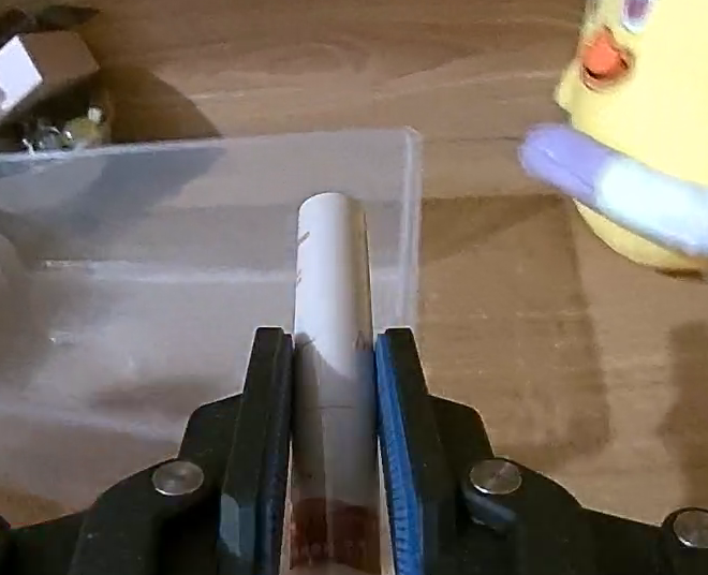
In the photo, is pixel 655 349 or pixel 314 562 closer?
pixel 314 562

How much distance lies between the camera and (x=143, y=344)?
311mm

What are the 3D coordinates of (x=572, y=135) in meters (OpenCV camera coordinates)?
(0.091, -0.061, 0.259)

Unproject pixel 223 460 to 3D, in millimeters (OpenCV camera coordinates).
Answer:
(-18, 25, 89)

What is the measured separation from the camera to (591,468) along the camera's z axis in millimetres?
233

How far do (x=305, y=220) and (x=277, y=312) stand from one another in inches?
6.97

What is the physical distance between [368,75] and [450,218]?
0.355 ft

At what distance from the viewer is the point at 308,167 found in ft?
0.986

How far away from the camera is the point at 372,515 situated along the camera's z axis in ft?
0.347

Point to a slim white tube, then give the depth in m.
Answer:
[332, 323], 0.124 m

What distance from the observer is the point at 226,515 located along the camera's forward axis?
78 mm

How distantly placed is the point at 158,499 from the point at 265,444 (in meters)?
0.017

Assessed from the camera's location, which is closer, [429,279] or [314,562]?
[314,562]

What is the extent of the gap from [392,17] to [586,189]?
0.602 ft

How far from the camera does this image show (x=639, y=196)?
0.227 meters

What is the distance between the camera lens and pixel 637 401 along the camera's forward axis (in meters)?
0.251

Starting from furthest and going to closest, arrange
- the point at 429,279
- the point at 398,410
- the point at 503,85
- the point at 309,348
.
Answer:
1. the point at 503,85
2. the point at 429,279
3. the point at 309,348
4. the point at 398,410

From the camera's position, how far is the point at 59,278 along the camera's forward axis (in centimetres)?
35.5
